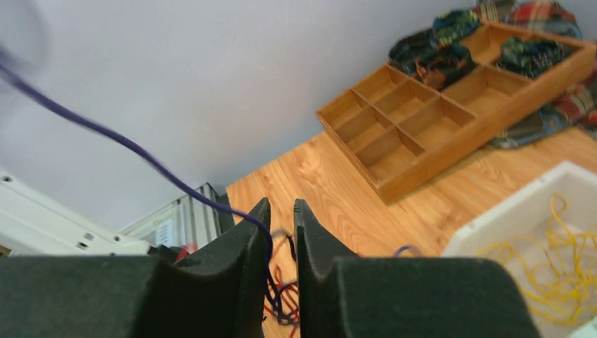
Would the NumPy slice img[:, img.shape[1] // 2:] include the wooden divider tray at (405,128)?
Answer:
Yes.
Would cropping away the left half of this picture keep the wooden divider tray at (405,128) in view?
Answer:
Yes.
